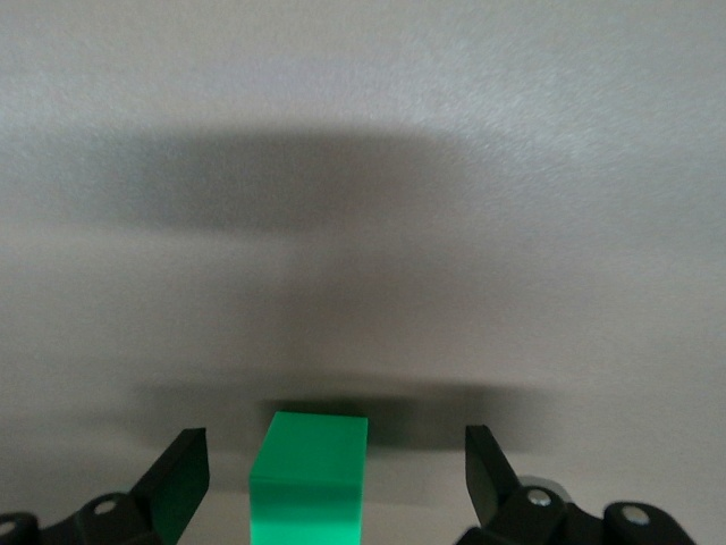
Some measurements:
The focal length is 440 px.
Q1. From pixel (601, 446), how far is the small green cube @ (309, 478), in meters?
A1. 0.108

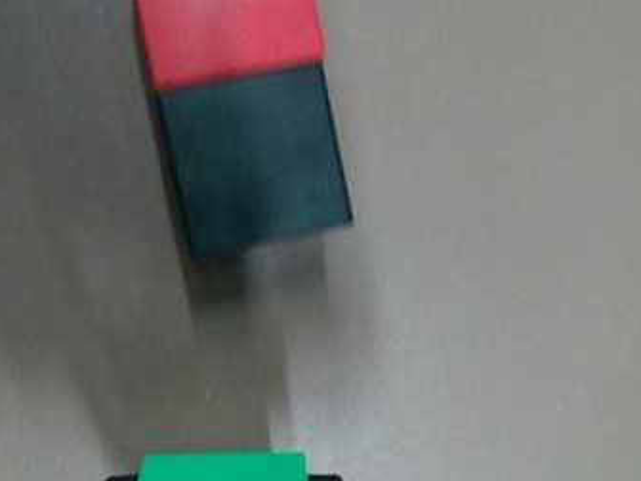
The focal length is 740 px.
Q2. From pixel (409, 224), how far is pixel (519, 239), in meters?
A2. 0.030

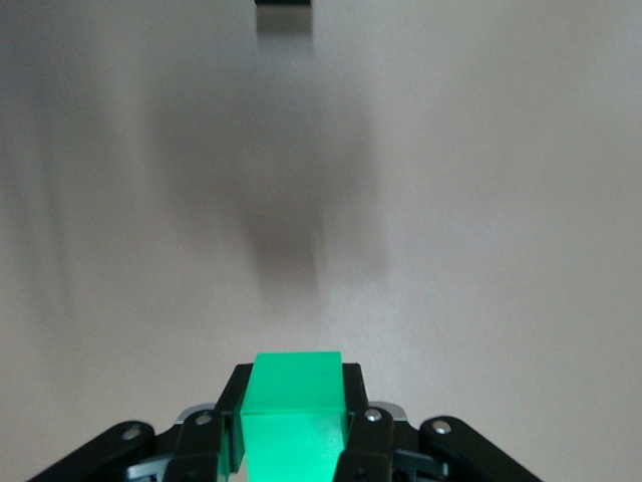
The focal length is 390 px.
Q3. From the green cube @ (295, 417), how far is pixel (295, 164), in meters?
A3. 0.162

